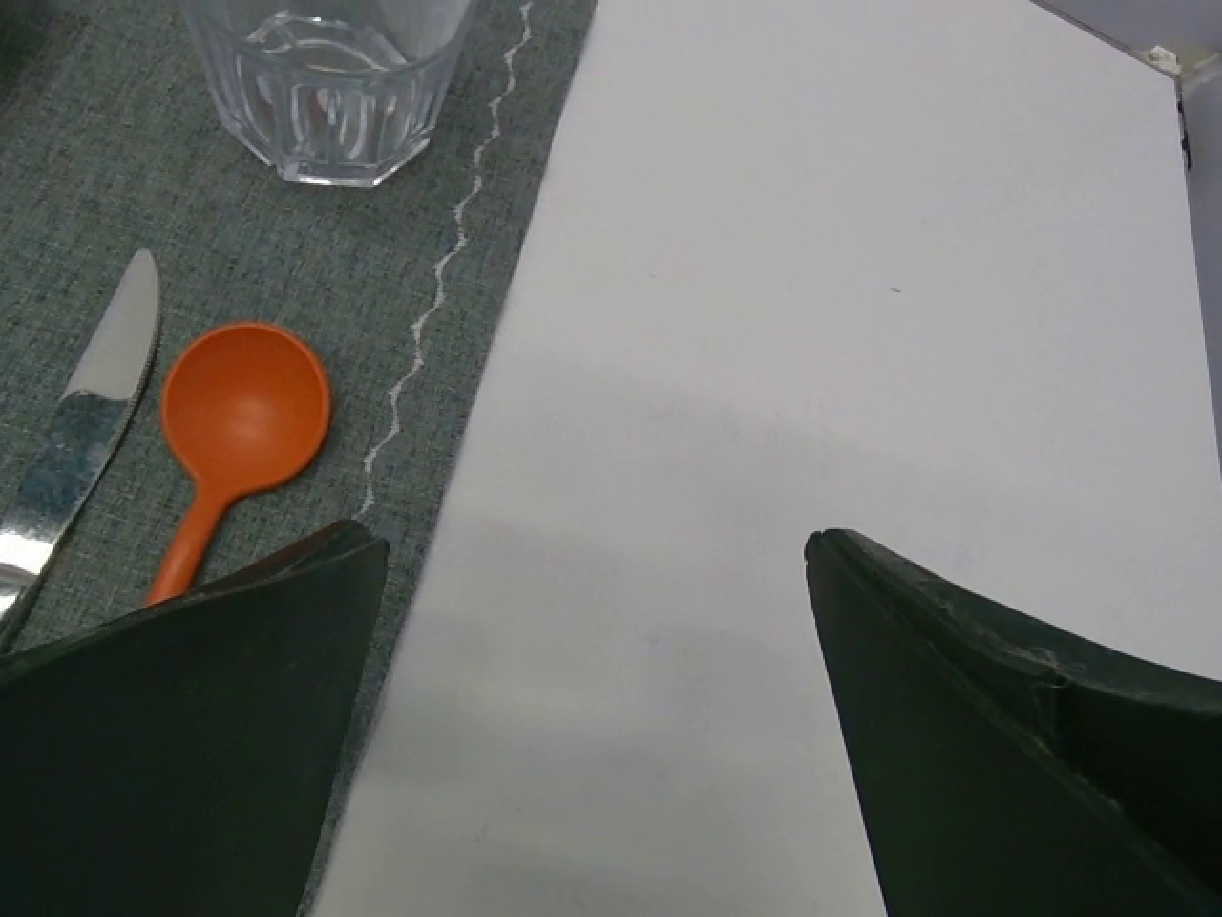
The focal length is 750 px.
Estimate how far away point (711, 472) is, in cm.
24.7
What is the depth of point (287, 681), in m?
0.106
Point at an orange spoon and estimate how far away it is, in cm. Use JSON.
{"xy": [249, 396], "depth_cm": 19.4}
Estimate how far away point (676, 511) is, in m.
0.238
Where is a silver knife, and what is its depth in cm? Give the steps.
Pixel: (104, 390)
Edges: (47, 437), (103, 466)
Span in the image = sqrt((103 - 47)^2 + (466 - 437)^2) = 63 px
Real span ≈ 1.5 cm
Depth = focal length * real span / span in the image = 750 * 1.5 / 63 = 17.9 cm
